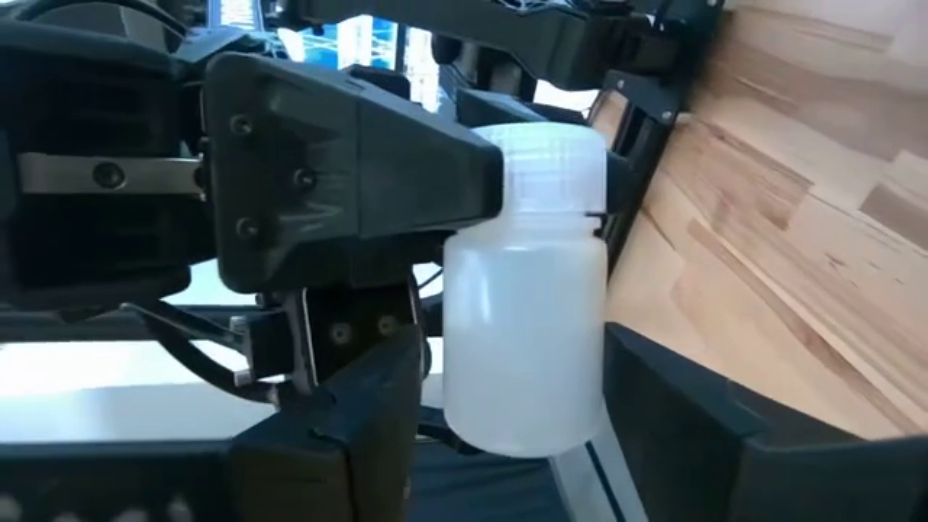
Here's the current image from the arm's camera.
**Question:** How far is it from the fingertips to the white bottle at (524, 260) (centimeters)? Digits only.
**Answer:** 2.0

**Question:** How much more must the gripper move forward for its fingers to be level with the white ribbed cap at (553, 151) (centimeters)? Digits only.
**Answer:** 0.6

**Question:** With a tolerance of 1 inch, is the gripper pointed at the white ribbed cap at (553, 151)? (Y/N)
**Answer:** N

